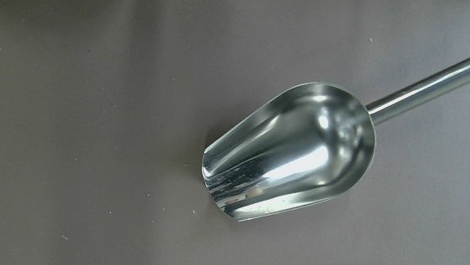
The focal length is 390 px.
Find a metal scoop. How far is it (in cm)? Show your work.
Location: (295, 160)
Edge pixels: (314, 82), (369, 164)
Size in pixels = √((369 − 314)² + (164 − 82)²) = 99 px
Physical size ≈ 8.1 cm
Depth = focal length × physical size / size in pixels = 390 × 8.1 / 99 = 31.9 cm
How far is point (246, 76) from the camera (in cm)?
34.8
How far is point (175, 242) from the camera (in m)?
0.354
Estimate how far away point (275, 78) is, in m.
0.349
